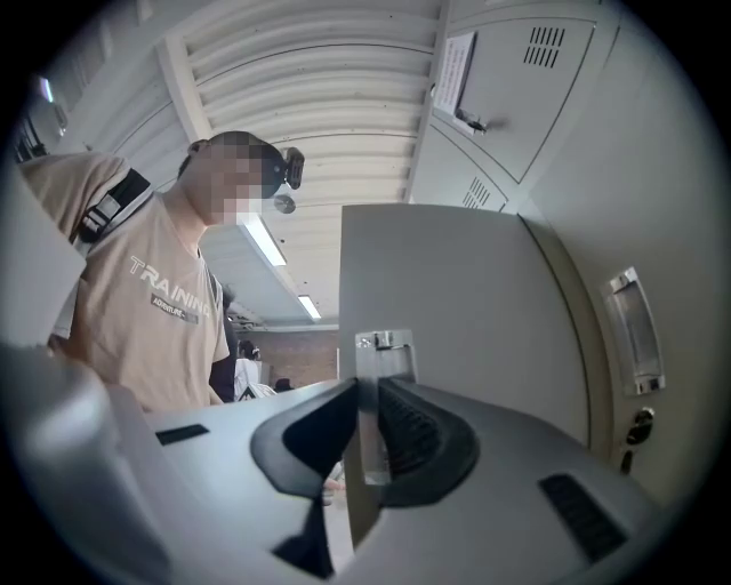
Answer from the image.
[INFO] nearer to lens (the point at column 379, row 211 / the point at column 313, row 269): The point at column 379, row 211
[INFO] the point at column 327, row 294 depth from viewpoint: 3.74 m
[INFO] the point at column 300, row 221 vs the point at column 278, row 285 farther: The point at column 278, row 285
